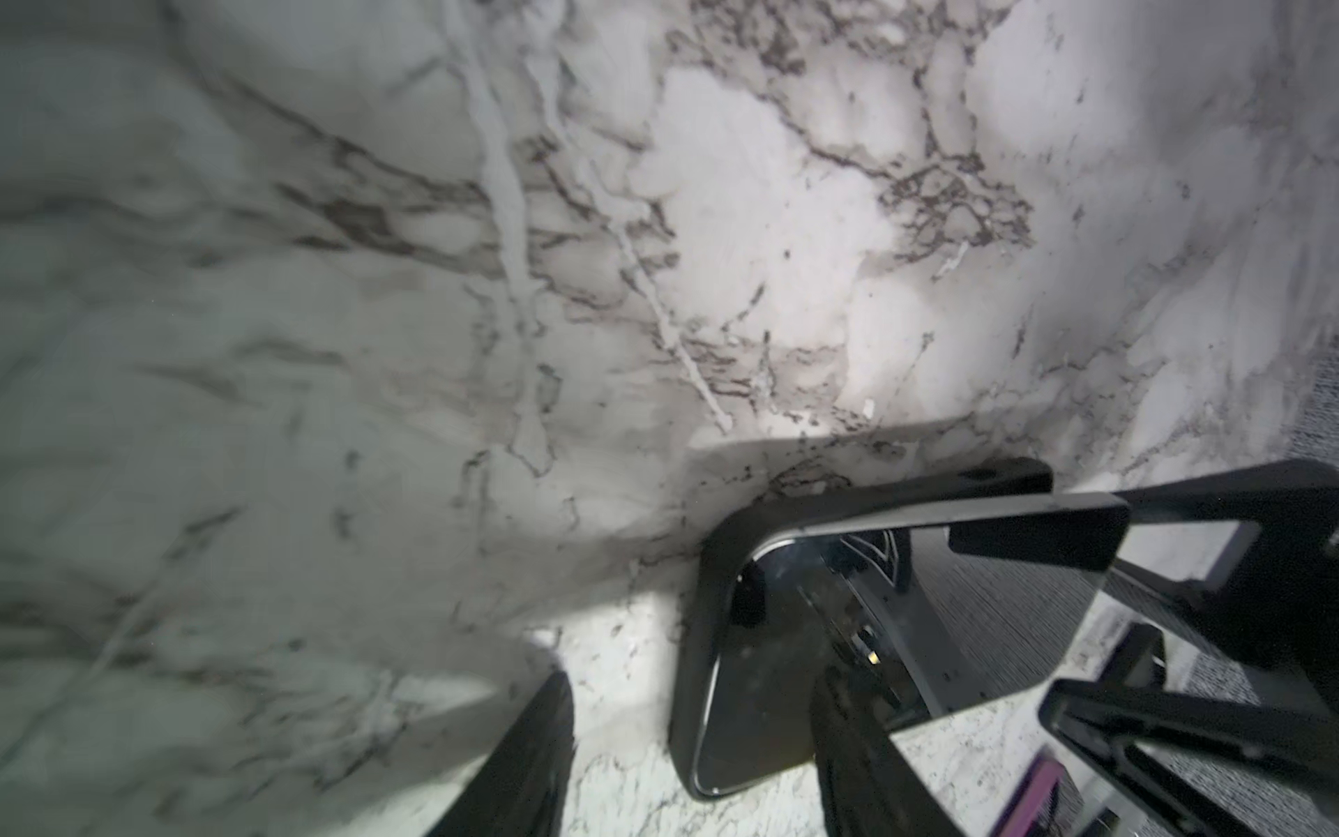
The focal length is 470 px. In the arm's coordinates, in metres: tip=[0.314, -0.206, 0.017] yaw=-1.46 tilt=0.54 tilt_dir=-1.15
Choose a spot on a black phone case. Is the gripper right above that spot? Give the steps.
Black phone case: at (697, 653)
Spot straight below the gripper: (651, 652)
Offset right in the image ≈ 0.008 m
Offset up in the image ≈ 0.001 m
Image right, in the arm's axes = (cos(yaw), sin(yaw)) = (cos(-1.46), sin(-1.46)) = (0.111, -0.994)
Image up, in the arm's axes = (-sin(yaw), cos(yaw)) = (0.994, 0.111)
Move = offset right * image right + offset up * image up = 0.008 * (0.111, -0.994) + 0.001 * (0.994, 0.111) = (0.002, -0.008) m
Target = tip + move = (0.314, -0.206) + (0.002, -0.008) = (0.316, -0.214) m
Length of the move = sqrt(0.002^2 + (-0.008)^2) = 0.008 m
Lined up (within 0.02 m)? 0.008 < 0.02, so yes
